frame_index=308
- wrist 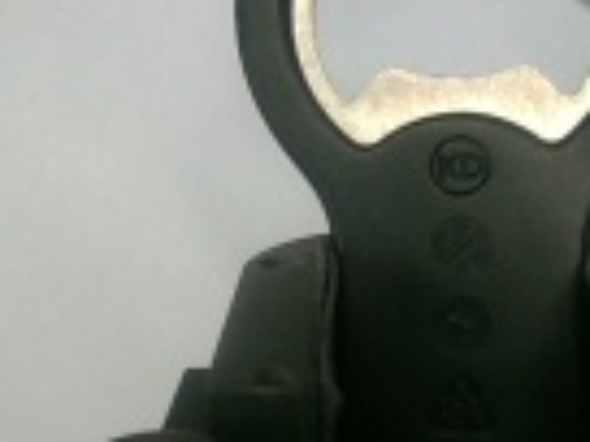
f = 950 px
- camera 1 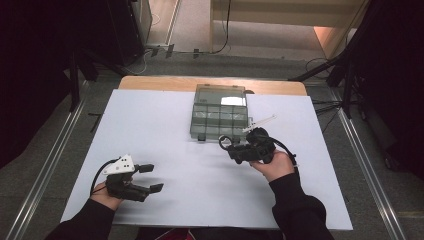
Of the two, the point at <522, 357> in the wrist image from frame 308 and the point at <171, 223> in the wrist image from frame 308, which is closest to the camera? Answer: point at <522, 357> in the wrist image from frame 308
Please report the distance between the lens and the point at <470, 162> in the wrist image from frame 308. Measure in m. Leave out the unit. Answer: 0.083
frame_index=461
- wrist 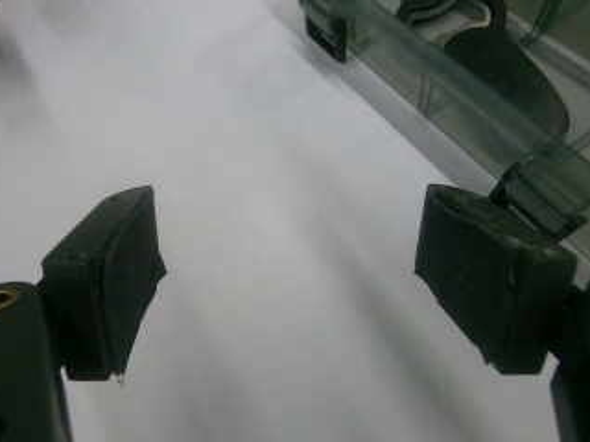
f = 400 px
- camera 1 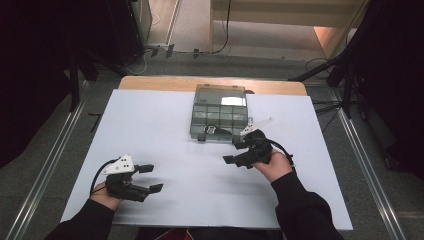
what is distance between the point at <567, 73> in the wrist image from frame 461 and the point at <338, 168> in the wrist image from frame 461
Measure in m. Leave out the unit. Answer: 0.103
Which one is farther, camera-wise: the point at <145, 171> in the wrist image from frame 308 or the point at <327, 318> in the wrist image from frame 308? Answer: point at <145, 171> in the wrist image from frame 308
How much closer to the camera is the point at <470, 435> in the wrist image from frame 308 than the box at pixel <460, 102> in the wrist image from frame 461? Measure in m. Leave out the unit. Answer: 0.072
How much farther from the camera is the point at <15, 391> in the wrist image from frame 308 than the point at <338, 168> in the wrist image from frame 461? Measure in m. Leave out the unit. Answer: 0.029
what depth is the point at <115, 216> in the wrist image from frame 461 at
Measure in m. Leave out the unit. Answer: 0.081
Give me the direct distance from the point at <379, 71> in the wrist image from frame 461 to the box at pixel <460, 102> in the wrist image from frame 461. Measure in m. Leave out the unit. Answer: 0.047
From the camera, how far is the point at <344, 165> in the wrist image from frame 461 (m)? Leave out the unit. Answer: 0.179
